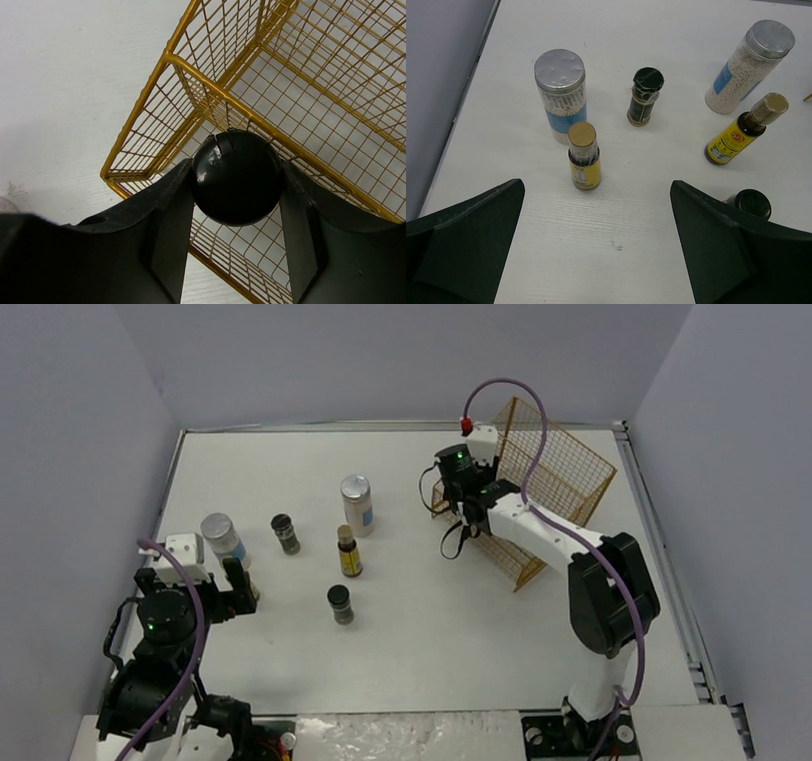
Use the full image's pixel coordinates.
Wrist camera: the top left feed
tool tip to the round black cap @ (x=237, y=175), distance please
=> 1.7 cm
